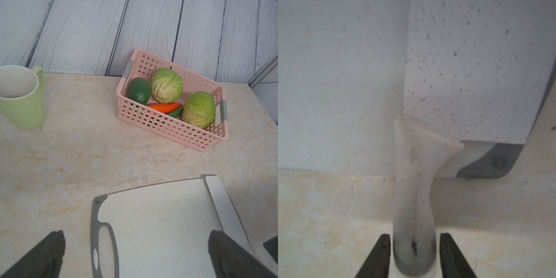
Please compute the straight-line distance between point [3, 109] and the green mug @ [20, 108].
Around 26 millimeters

How far is the green mug @ [20, 108] from me, looking through this camera?
Around 269 millimeters

So how far away from us is point [173, 196] in this picture?
Around 354 millimeters

For the log: distance between point [34, 13] and point [200, 116]?
Around 449 millimeters

How far away from the viewer does point [211, 134] sit?
Around 382 millimeters

